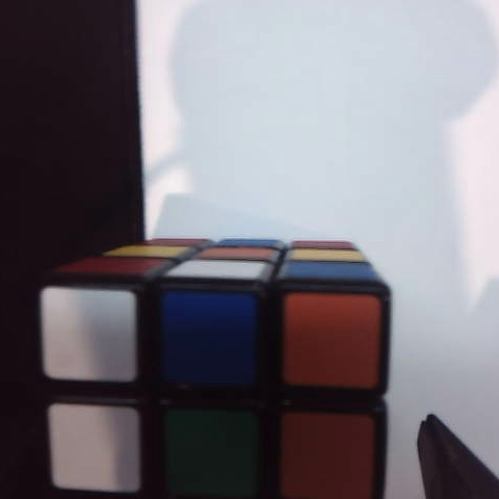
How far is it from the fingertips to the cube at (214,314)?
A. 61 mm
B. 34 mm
B. 34 mm

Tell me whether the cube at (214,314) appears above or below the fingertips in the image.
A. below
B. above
B. above

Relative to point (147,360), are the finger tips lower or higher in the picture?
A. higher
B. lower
B. lower

